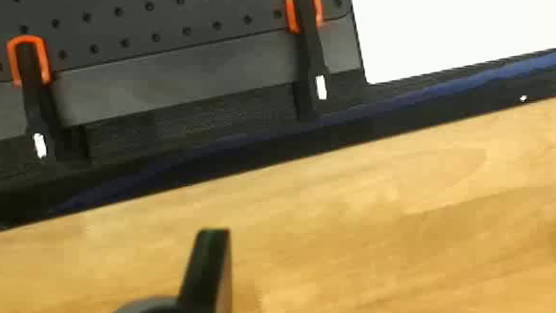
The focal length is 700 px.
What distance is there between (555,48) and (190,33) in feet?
1.09

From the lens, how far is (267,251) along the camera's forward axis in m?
0.62

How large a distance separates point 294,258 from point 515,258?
202mm

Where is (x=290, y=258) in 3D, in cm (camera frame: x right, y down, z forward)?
(1.1, 9.1, 61.8)

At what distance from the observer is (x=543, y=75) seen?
1632mm

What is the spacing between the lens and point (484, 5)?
0.63 meters

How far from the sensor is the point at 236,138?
1.55 metres

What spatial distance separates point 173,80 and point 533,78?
1229 mm

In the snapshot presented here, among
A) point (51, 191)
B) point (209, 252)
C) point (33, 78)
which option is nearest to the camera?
point (209, 252)

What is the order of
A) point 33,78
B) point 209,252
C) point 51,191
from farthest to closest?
point 51,191 > point 33,78 > point 209,252

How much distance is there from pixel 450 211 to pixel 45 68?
37.5cm

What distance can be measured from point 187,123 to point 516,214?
1061mm

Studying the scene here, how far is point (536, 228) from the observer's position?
631 mm

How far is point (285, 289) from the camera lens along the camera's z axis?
620mm

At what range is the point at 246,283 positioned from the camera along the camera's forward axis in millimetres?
618

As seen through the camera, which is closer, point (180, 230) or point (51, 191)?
point (180, 230)

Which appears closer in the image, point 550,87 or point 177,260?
point 177,260

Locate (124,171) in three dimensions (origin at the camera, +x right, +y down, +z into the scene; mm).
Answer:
(-348, 34, 1592)

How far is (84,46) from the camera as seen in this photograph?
609 millimetres

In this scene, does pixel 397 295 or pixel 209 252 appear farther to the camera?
pixel 397 295

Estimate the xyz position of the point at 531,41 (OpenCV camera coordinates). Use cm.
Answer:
(23.1, -10.4, 63.9)

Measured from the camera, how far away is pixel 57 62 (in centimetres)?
60.8

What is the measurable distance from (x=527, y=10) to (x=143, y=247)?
405mm
